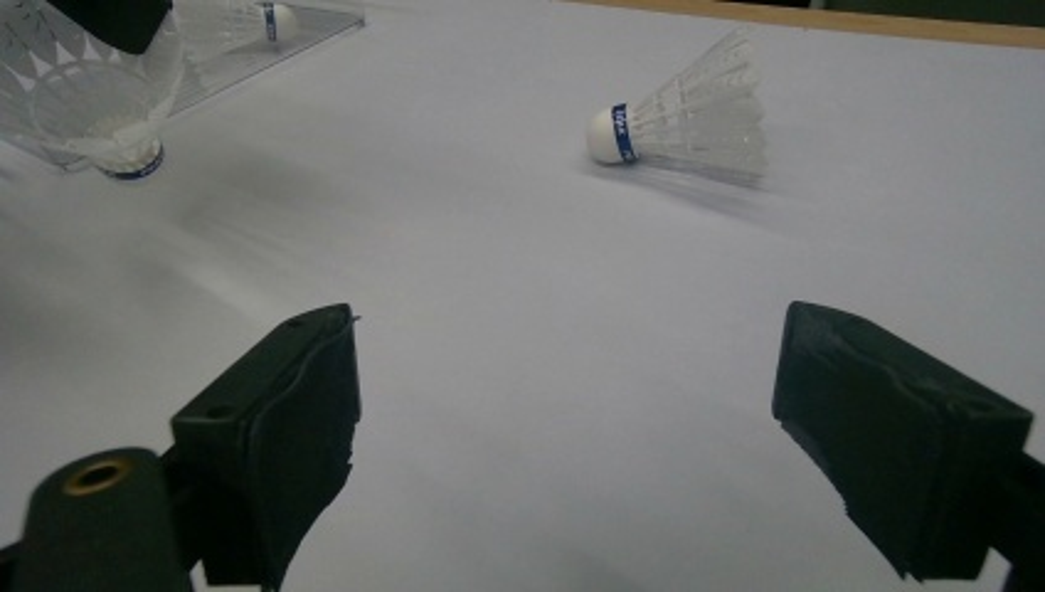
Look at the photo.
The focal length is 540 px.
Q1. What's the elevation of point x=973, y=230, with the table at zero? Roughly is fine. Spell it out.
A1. Zero inches

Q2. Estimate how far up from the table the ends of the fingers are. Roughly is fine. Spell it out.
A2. Two inches

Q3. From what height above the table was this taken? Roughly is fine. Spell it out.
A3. Six inches

